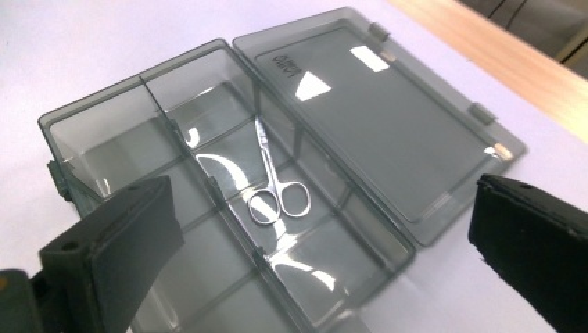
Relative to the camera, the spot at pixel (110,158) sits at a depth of 213 millimeters.
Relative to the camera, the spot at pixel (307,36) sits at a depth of 270 millimeters.
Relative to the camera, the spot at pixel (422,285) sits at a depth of 181 millimeters.
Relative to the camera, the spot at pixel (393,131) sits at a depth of 227 millimeters.
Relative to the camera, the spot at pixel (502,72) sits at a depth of 292 millimeters.
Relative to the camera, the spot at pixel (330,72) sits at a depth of 248 millimeters.
